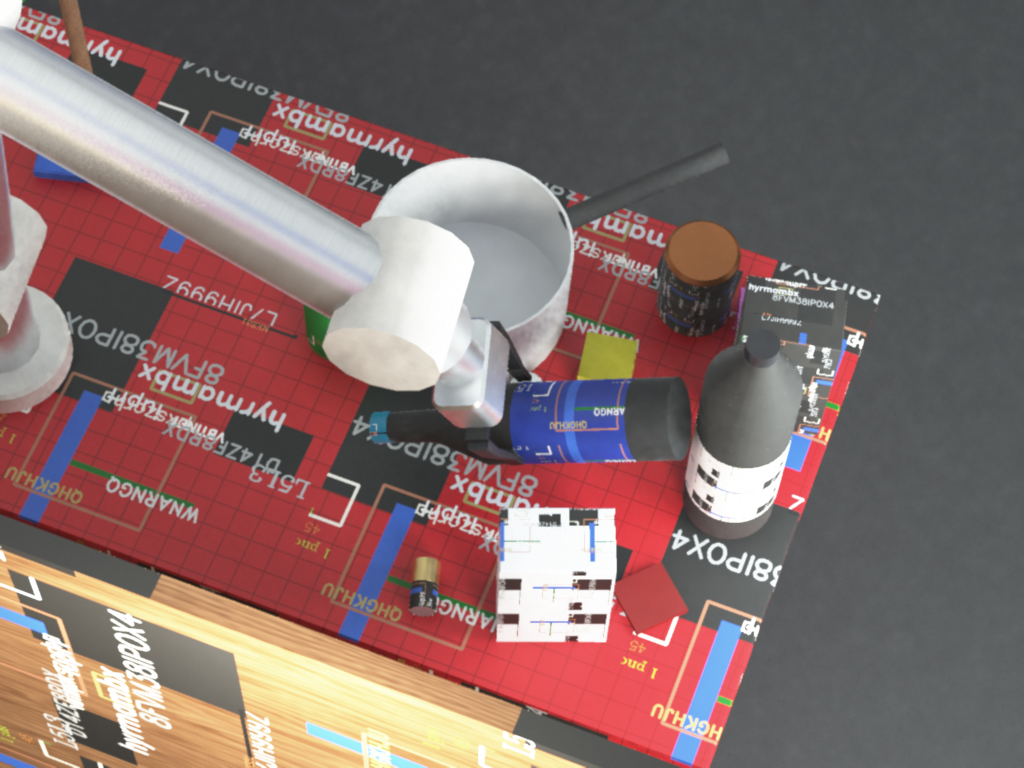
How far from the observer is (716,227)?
246.3 cm

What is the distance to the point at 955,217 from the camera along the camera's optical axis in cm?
331.0

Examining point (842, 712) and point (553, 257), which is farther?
point (842, 712)

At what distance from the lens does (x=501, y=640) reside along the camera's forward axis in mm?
2375

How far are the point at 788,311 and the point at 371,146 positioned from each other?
1.706ft

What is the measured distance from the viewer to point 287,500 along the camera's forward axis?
2.44 metres

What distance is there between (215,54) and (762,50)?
734mm

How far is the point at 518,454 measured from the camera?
232.3 centimetres

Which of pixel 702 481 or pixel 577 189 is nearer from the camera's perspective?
pixel 702 481

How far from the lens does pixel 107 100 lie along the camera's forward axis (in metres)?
2.02

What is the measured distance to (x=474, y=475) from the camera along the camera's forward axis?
8.059 feet

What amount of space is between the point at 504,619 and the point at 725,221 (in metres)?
1.10

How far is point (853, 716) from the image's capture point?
2.99m

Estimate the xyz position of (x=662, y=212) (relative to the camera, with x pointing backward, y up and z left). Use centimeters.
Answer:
(-330.4, 22.3, -19.5)

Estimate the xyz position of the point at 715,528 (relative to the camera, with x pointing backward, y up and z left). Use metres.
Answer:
(-2.416, -0.137, -0.193)

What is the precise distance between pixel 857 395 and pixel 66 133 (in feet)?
4.70

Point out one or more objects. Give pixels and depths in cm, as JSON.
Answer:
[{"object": "bottle", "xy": [566, 422], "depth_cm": 230.3}, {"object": "battery", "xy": [424, 586], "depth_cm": 237.4}]

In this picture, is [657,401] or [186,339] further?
[186,339]
